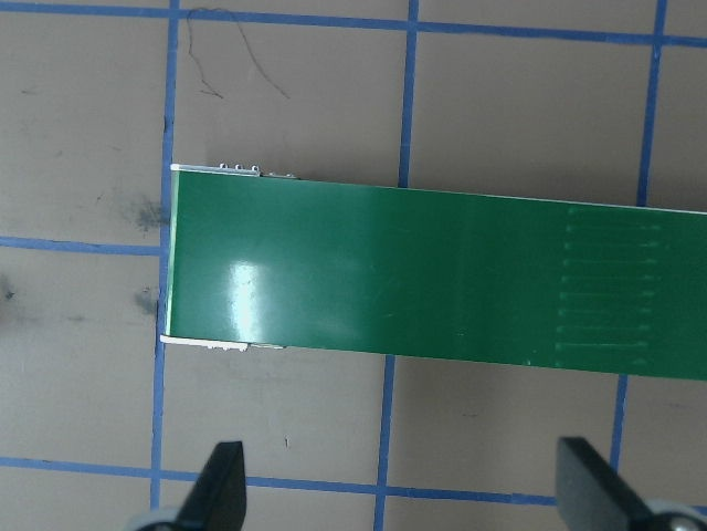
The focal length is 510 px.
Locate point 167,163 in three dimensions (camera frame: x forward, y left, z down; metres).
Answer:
(0.527, 0.199, -0.102)

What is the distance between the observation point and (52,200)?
1.744 ft

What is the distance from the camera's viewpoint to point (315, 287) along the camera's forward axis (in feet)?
1.505

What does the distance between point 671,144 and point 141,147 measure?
1.773 ft

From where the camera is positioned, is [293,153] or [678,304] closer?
[678,304]

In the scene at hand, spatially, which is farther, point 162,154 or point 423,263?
point 162,154

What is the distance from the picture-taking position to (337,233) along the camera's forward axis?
0.455 m

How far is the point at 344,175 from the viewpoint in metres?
0.525

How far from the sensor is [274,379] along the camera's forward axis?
1.763ft

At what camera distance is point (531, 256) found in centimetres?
45.1

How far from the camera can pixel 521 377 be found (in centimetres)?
53.2

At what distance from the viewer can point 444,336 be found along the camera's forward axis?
0.457 metres

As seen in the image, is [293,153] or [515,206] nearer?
[515,206]

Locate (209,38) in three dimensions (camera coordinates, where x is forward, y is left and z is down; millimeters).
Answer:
(519, 153, -228)

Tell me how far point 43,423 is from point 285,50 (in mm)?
469

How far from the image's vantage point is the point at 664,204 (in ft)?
1.703

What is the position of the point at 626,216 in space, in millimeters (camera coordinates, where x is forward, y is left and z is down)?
(448, -234, -41)

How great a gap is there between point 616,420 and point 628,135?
11.59 inches

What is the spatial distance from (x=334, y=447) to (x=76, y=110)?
1.449 feet

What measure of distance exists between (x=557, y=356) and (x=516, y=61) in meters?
0.293

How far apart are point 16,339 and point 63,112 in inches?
9.61
